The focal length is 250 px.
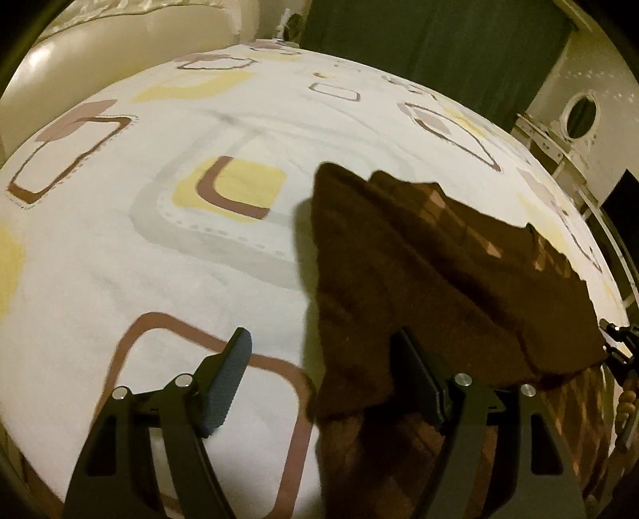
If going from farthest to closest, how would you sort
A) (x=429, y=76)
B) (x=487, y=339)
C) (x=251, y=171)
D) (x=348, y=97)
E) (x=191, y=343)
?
(x=429, y=76), (x=348, y=97), (x=251, y=171), (x=487, y=339), (x=191, y=343)

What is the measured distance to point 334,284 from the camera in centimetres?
12.5

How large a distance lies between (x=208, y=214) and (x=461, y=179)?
1.004 feet

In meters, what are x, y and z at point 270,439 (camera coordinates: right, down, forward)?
(-0.022, 0.073, 0.085)

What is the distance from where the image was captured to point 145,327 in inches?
3.89

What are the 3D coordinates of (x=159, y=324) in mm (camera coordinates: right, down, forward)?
(-82, 28, 102)

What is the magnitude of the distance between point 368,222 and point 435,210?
0.089 metres

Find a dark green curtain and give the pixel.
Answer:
[431,48]

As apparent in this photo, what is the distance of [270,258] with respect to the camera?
0.140 m

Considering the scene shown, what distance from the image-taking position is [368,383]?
97 mm

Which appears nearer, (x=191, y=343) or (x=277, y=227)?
(x=191, y=343)

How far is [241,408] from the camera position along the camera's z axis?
0.090 m

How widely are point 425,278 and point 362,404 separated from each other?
0.275 feet

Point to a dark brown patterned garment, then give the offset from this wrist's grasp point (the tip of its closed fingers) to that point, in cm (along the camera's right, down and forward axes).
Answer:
[439, 279], offset (7.4, -2.8, 1.1)

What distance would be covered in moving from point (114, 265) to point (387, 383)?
16.8 cm

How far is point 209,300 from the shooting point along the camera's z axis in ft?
0.383

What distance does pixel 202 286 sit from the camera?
0.394 feet

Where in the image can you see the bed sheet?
[159,259]

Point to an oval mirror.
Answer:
(579, 115)

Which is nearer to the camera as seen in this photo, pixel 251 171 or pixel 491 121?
pixel 251 171

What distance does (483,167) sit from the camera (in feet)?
1.165
